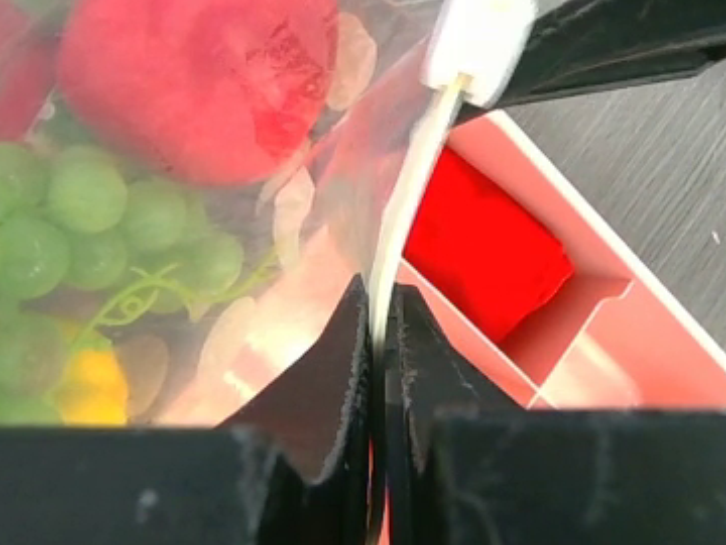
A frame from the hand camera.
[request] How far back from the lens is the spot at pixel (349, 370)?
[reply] approximately 3.9 in
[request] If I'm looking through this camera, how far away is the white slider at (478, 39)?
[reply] approximately 4.0 in
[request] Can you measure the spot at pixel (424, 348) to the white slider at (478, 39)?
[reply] approximately 1.6 in
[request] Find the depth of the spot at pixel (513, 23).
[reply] approximately 4.0 in
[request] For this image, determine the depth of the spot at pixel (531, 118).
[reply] approximately 15.3 in
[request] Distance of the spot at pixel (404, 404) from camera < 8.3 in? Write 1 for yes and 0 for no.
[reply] 1
